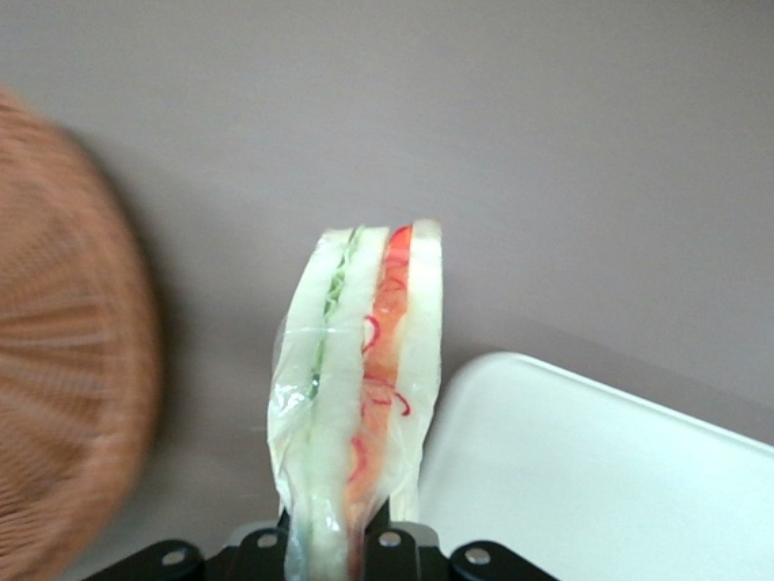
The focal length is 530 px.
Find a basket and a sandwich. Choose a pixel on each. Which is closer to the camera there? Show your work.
Basket: pixel (27, 352), depth ≈ 29.4 cm
Sandwich: pixel (357, 391), depth ≈ 13.8 cm
Depths: 13.8 < 29.4
Answer: sandwich
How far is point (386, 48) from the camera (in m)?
0.290
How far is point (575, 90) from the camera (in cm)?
29.2
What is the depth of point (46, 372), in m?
0.295
